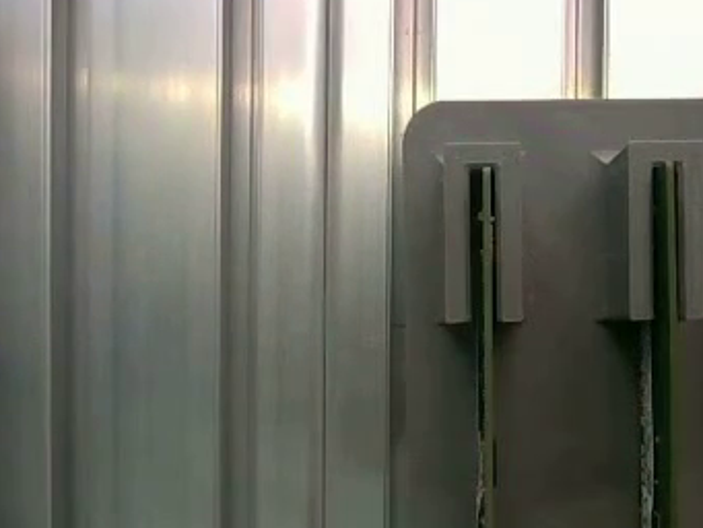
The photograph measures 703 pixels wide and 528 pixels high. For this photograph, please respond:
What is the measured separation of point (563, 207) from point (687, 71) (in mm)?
44

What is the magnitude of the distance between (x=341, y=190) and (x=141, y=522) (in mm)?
90

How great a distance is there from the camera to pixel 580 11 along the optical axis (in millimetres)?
191

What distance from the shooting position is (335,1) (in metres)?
0.195

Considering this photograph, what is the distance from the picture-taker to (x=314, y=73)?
0.194 meters

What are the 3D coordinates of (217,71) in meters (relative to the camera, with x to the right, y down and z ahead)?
(-0.030, -0.044, 0.196)

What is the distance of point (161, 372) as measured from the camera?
19.2cm

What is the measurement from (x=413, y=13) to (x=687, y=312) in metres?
0.095

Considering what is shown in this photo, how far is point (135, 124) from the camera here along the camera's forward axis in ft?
0.646

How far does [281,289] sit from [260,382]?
0.072ft

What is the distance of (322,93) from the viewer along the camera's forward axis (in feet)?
0.636

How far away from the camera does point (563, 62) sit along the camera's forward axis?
0.617 ft

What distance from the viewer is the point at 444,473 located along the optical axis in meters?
0.179

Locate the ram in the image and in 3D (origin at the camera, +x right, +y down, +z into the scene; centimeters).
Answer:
(485, 394), at (2.8, 2.7, 16.3)

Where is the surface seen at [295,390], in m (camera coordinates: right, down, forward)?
(-0.012, 0.029, 0.189)
